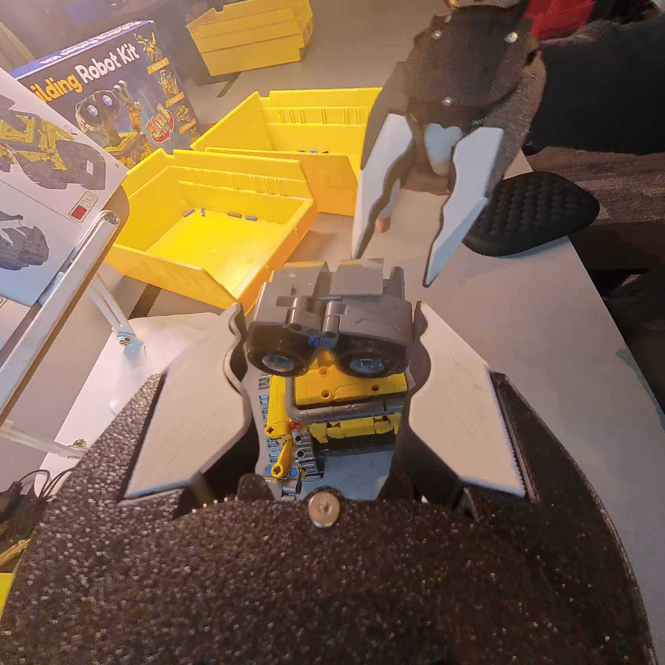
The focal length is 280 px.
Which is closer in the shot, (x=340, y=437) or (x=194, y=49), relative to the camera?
(x=340, y=437)

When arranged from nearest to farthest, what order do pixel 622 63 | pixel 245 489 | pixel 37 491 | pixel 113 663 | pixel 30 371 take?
pixel 113 663, pixel 245 489, pixel 30 371, pixel 622 63, pixel 37 491

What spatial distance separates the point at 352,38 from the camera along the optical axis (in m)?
0.777

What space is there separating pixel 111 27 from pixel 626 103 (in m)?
0.681

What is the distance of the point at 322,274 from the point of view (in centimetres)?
14.0

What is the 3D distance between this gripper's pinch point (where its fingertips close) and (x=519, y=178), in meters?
0.437

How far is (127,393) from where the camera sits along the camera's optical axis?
1.071ft

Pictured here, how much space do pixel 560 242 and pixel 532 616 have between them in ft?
1.471

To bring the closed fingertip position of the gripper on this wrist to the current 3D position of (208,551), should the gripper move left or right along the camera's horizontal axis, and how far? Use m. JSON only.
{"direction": "left", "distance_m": 0.021}

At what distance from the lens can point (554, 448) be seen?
0.221ft

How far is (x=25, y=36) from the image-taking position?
0.376m

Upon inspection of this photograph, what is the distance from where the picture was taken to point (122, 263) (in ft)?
1.306

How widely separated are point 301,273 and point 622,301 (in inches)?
14.25

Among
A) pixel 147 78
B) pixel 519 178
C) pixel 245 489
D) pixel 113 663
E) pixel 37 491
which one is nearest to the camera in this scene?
pixel 113 663

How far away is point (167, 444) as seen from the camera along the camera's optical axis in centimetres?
6.7

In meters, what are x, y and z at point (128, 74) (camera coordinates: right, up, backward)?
(-0.327, 0.415, -0.448)

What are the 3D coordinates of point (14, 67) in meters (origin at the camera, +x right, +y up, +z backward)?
(-0.427, 0.356, -0.375)

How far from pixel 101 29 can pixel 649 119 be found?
0.707 meters

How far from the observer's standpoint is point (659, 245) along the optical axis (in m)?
0.412

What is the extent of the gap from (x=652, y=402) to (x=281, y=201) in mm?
490

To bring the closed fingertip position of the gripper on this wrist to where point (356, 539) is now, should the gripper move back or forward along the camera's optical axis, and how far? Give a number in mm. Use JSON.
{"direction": "back", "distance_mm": 104}

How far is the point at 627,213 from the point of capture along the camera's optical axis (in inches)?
51.28

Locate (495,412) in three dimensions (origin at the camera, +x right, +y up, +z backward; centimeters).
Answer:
(4.5, -2.2, -7.7)

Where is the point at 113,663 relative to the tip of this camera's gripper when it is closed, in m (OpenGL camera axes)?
(-0.029, -0.057, 0.116)

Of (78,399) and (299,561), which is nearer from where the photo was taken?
(299,561)

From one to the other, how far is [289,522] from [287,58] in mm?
1037

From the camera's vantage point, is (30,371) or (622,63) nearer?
(30,371)
